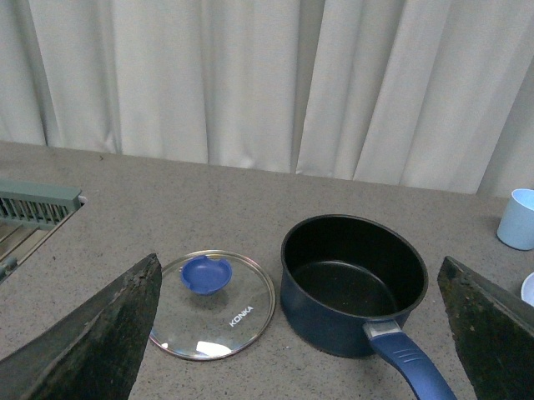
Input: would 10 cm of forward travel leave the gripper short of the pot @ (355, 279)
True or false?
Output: true
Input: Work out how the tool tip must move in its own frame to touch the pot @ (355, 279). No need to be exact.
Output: right 5 in / down 10 in / forward 11 in
